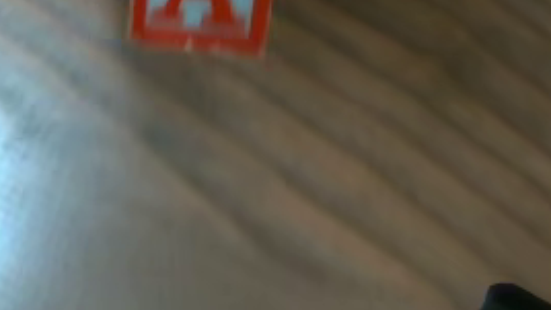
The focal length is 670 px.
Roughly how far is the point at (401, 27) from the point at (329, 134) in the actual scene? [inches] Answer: 1.3 inches
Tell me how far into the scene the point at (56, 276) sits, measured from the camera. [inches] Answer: 7.2 inches
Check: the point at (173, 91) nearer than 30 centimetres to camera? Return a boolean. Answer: true
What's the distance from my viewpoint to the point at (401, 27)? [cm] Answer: 18.0 centimetres
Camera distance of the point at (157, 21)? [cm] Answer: 13.7 centimetres
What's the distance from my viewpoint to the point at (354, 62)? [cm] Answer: 18.0 centimetres
